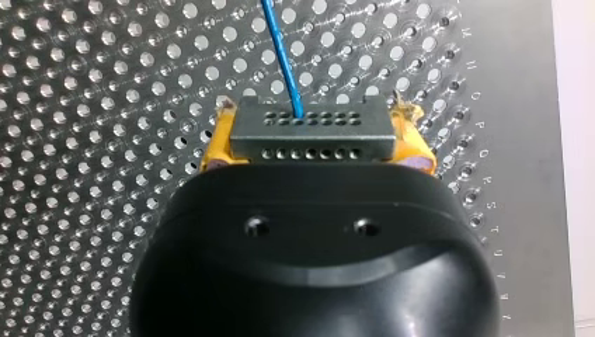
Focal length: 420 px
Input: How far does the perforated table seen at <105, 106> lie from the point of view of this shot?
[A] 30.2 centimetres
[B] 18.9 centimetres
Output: [A] 30.2 centimetres
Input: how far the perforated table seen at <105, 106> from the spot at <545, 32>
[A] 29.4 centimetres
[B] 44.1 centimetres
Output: [A] 29.4 centimetres
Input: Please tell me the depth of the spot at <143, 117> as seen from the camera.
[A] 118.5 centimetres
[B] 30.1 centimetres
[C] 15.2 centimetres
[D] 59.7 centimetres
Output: [B] 30.1 centimetres
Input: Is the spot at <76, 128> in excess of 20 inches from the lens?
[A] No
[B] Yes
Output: [A] No
